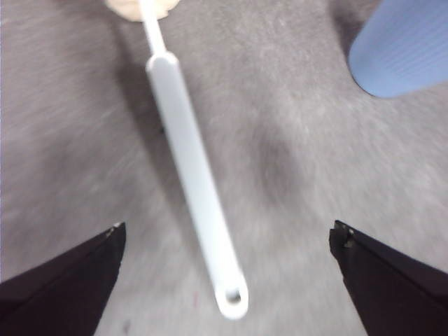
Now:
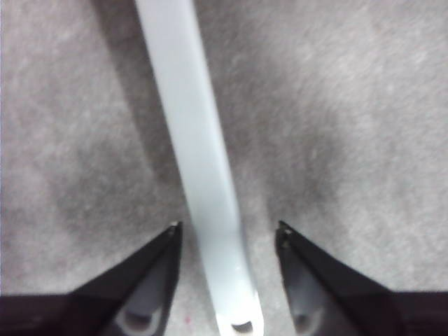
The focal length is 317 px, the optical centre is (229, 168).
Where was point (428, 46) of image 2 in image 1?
[327, 104]
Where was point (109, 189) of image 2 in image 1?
[137, 208]
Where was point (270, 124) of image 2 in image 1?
[238, 157]
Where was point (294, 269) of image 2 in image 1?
on the gripper
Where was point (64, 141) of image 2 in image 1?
[105, 179]
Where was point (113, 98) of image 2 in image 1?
[137, 149]
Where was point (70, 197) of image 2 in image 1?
[110, 216]
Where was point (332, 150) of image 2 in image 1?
[278, 171]
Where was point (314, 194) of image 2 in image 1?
[271, 200]
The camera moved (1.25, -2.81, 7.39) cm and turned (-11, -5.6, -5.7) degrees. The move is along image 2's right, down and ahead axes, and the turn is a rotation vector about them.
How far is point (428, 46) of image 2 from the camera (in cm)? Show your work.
Same point in image 1: (327, 104)
Lens distortion: small
With the camera's turn undone = (327, 104) rotated by (11, 5.6, 5.7) degrees = (379, 46)
Parallax in x = 379 − 428 = -49 px
Pixels from centre = 379 − 229 = 150 px
Depth = (focal length × move right − pixels from centre × move ahead) / parallax = (317 × 1.25 − 150 × 7.39) / (-49) = (396.25 − 1108.5) / (-49) = -712.25 / (-49) = 14.5 cm
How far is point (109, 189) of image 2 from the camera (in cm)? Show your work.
Same point in image 1: (137, 208)
Lens distortion: small
With the camera's turn undone = (137, 208) rotated by (11, 5.6, 5.7) degrees = (170, 139)
Parallax in x = 170 − 109 = 61 px
Pixels from centre = 170 − 229 = -59 px
Depth = (focal length × move right − pixels from centre × move ahead) / parallax = (317 × 1.25 − (-59) × 7.39) / 61 = (396.25 − (-436.01)) / 61 = 832.26 / 61 = 13.6 cm
